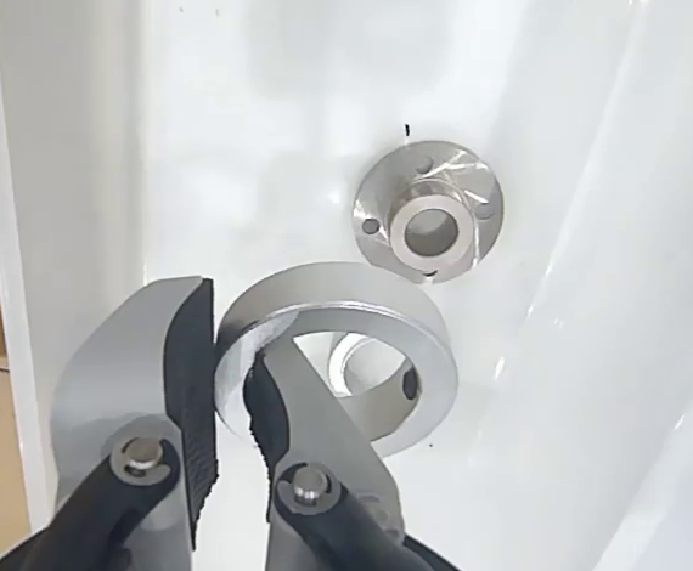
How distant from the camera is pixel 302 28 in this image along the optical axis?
0.218 metres

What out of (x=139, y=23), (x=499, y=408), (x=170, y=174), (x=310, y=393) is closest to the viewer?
(x=310, y=393)

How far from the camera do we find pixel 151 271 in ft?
0.845

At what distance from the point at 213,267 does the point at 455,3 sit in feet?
0.446

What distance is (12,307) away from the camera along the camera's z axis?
0.161 meters

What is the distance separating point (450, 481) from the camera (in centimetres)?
30.4

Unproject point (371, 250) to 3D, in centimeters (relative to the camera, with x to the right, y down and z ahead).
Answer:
(1.0, -1.4, 24.4)

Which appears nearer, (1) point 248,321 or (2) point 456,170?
(1) point 248,321

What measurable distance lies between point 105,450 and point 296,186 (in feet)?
0.564

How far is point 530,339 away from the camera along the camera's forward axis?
10.60 inches

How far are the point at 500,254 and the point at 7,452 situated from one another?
0.287 meters

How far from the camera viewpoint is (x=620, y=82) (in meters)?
0.228

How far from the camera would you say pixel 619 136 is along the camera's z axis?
23.5 cm

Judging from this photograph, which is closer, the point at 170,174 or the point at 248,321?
the point at 248,321

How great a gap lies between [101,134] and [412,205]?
0.126 m

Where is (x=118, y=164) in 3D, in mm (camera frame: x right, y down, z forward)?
(-94, -51, 234)

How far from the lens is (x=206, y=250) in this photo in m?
0.253

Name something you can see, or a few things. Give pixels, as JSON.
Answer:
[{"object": "ring", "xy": [364, 288]}]
